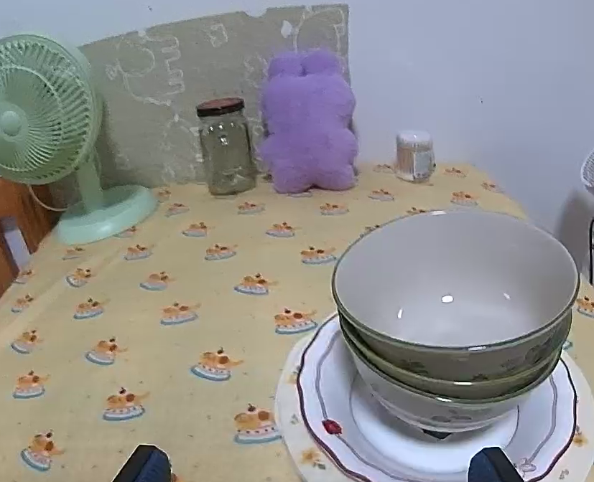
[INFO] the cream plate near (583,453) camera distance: 193mm
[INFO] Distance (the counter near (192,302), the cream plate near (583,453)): 367mm
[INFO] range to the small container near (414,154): 644mm
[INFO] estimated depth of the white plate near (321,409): 238mm
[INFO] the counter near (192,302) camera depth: 434mm
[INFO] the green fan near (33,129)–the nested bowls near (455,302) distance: 510mm
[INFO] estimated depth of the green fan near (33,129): 472mm
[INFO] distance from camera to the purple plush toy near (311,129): 616mm
